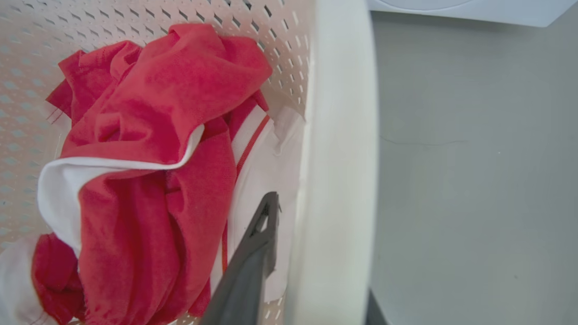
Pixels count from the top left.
(1) Nearer to camera: pixel [197, 231], or pixel [405, 166]?
Solution: pixel [197, 231]
(2) Tell me the distance from the viewpoint to pixel [23, 167]. Measure in centimeters.
Solution: 19.8 cm
(3) Distance from camera to pixel [244, 38]: does it exceed 7 cm? Answer yes or no.
Solution: yes
(4) How far off is pixel [497, 159] from whoever took this picture? Measure in centimeters.
Solution: 16.6 cm
